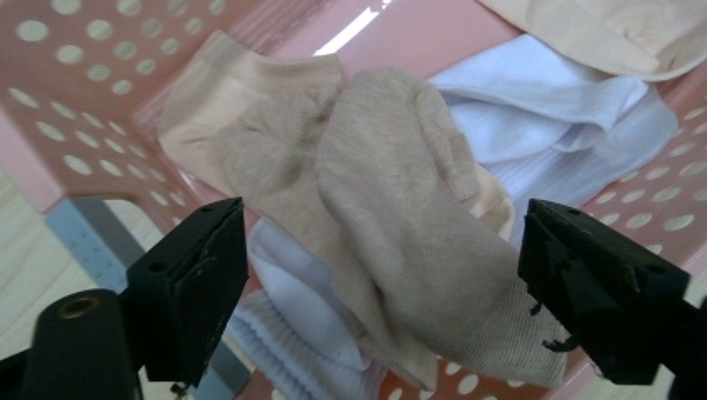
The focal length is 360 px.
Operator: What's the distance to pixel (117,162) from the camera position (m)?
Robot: It's 0.146 m away.
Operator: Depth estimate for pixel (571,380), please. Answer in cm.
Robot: 10.6 cm or so.
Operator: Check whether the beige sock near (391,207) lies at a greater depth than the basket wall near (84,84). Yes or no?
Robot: no
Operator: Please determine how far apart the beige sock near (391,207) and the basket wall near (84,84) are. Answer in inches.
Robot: 5.6 in or so.
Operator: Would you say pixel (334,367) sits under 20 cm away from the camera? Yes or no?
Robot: yes
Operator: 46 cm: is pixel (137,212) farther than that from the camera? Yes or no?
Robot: no
